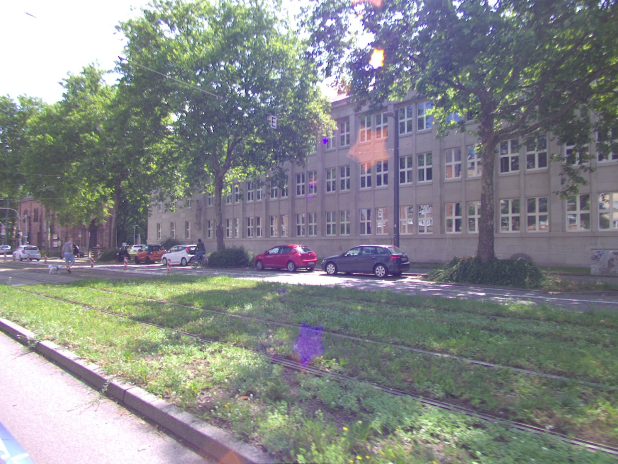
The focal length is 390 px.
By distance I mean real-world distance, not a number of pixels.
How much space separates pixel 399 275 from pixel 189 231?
1263 inches

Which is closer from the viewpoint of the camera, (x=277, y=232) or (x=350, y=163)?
(x=350, y=163)

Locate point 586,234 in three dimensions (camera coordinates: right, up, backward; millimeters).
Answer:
(14467, -105, -20643)

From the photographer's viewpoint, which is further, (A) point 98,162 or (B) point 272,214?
(B) point 272,214

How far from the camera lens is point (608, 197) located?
24.0m

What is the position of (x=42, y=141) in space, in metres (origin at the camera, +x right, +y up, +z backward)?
(-20.81, 6.88, -29.27)

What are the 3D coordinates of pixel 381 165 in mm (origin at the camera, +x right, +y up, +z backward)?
(5399, 4790, -28940)

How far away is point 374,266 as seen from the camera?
16.9m

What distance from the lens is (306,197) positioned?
3335 cm

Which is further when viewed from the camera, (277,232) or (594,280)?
(277,232)

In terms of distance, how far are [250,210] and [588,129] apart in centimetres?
2876

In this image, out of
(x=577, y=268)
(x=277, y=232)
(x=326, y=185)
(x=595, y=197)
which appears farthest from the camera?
(x=277, y=232)

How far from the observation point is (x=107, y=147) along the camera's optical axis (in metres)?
24.3

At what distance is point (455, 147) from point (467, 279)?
1337cm

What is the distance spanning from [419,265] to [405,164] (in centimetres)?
834

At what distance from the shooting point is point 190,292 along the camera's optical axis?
33.3 ft

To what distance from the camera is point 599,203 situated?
20.8 meters

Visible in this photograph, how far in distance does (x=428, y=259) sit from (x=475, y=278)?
11.7m

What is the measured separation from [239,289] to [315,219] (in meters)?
22.3

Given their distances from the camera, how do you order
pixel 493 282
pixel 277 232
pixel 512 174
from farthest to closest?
pixel 277 232 → pixel 512 174 → pixel 493 282

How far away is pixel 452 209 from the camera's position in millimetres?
25494

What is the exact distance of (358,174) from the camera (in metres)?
30.1

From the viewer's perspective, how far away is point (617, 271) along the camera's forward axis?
15993mm
